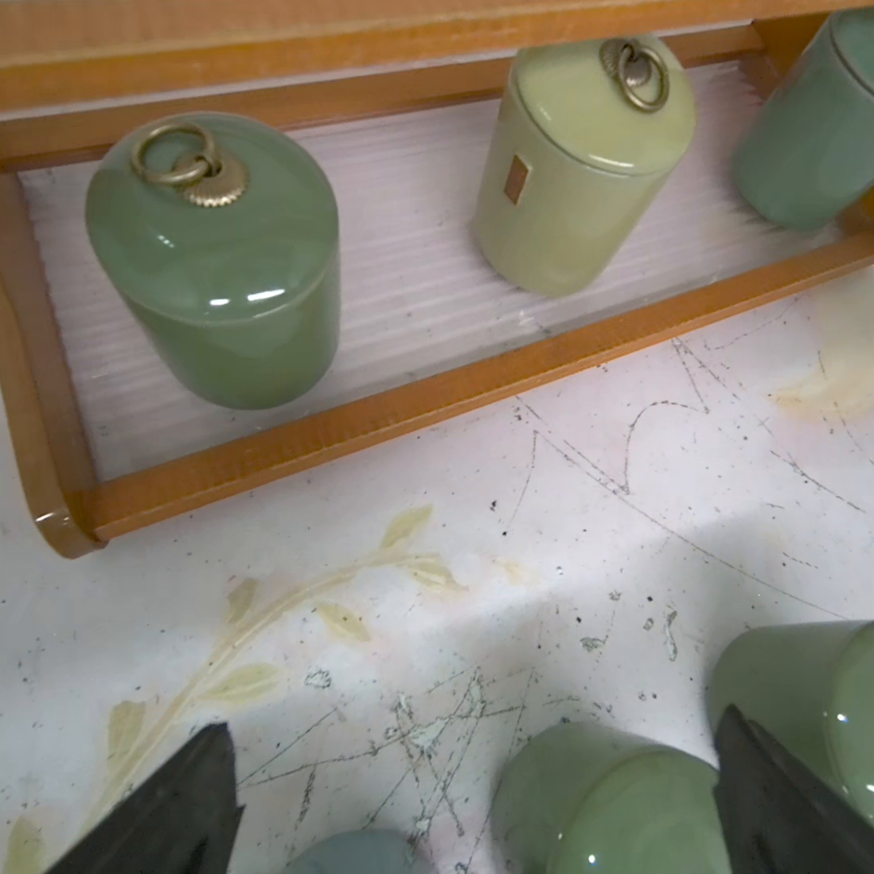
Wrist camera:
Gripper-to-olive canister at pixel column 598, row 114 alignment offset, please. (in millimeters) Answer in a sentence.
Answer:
Adjust 45 mm right and 103 mm up.
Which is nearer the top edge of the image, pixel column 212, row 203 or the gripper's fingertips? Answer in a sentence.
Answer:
Pixel column 212, row 203 is nearer the top of the image than the gripper's fingertips.
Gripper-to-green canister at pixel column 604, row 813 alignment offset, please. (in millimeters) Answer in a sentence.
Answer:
Adjust 36 mm right and 71 mm down.
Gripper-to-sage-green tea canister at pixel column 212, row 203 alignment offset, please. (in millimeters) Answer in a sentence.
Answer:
Adjust 80 mm left and 78 mm up.
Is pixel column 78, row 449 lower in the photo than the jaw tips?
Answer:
No.
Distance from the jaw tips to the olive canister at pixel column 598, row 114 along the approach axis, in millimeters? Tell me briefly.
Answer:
Roughly 172 mm.
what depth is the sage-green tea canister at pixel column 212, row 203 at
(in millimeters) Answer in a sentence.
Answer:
That's 160 mm.
